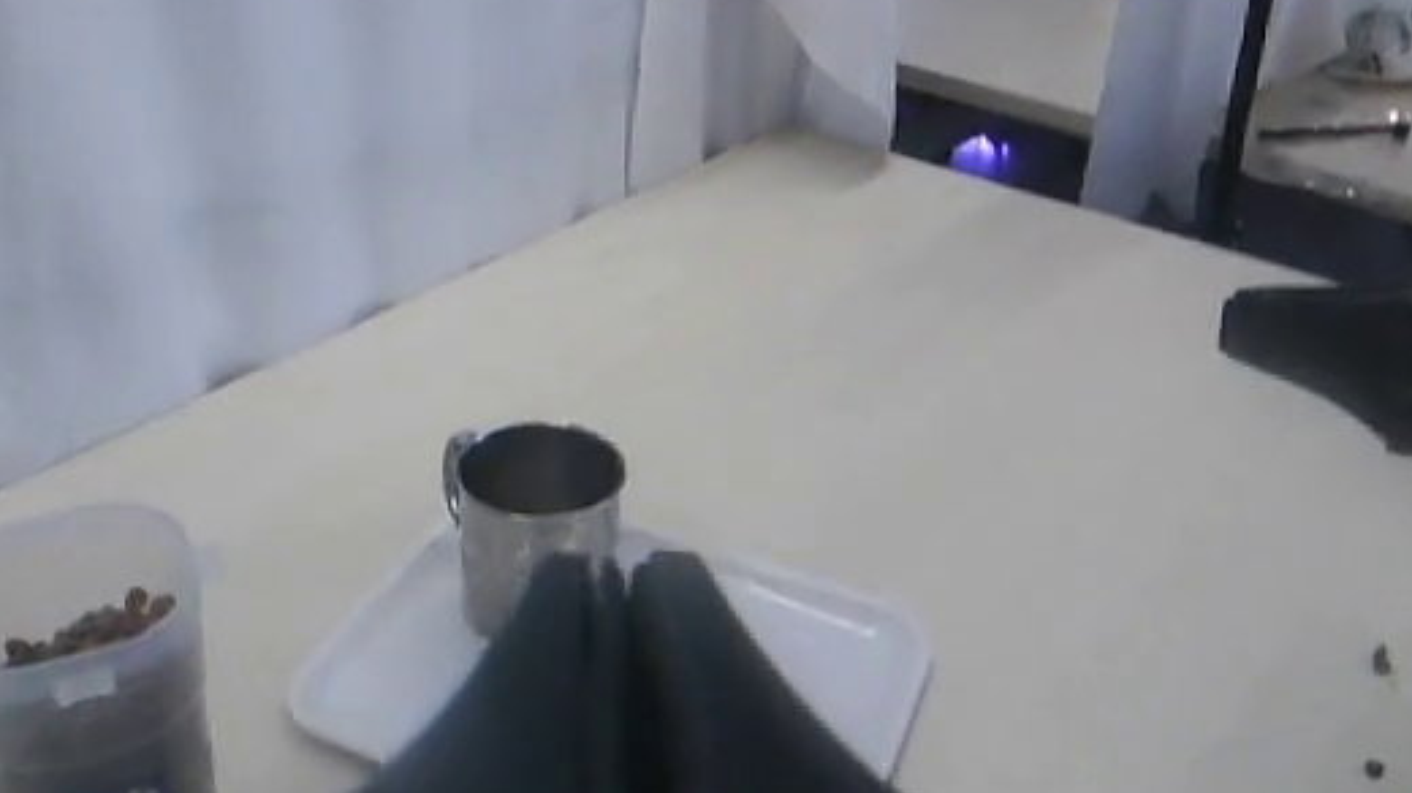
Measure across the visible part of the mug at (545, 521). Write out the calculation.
Real span ≈ 7.6 cm
Opposite edges: (460, 537), (617, 509)
Apparent span = √((617 − 460)² + (537 − 509)²) = 159 px
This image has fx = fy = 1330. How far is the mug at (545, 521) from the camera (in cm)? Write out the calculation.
Distance from the camera = focal length × real span ÷ apparent span = 1330 × 7.6 ÷ 159 = 63.6 cm
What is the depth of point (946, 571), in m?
0.685
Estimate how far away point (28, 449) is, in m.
0.752
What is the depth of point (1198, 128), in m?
1.154
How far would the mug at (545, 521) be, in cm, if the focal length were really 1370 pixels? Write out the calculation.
Distance from the camera = focal length × real span ÷ apparent span = 1370 × 7.6 ÷ 159 = 65.5 cm
